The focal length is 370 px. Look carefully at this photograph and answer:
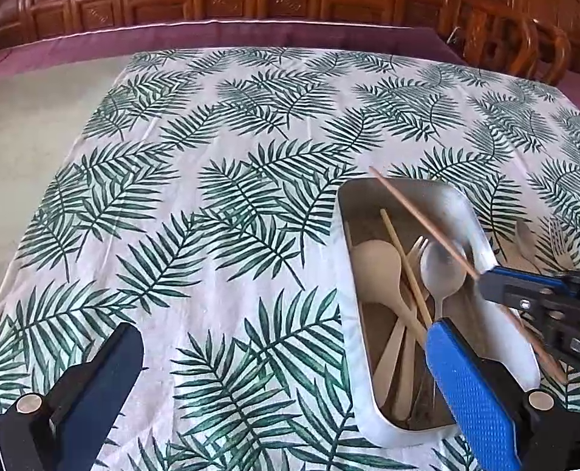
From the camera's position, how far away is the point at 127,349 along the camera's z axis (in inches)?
4.06

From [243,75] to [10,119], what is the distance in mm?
398

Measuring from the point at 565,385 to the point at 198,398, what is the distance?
0.975 ft

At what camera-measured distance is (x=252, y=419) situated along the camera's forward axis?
225 millimetres

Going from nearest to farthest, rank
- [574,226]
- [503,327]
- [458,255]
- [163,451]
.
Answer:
[163,451], [503,327], [458,255], [574,226]

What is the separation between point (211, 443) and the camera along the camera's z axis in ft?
0.69

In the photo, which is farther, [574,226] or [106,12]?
[106,12]

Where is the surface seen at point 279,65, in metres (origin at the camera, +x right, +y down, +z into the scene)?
(-0.018, -0.285, 0.581)

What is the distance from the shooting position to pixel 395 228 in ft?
1.11

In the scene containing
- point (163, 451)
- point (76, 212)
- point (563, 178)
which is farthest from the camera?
point (563, 178)

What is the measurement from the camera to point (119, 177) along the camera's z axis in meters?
0.37

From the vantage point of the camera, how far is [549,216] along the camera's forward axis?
1.232 ft

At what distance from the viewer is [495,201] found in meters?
0.38

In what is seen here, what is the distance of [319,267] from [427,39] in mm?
1110

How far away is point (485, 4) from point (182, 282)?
1110mm

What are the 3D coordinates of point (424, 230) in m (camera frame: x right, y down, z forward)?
(0.127, -0.004, 0.338)

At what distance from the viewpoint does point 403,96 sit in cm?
53.6

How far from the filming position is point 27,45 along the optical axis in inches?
40.24

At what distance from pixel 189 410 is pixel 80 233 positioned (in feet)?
0.66

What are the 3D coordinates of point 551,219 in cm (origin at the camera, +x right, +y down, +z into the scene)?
(31.6, -1.7, 37.2)

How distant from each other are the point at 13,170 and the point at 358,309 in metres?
0.44

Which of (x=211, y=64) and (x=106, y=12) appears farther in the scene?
(x=106, y=12)

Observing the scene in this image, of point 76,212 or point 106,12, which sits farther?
point 106,12
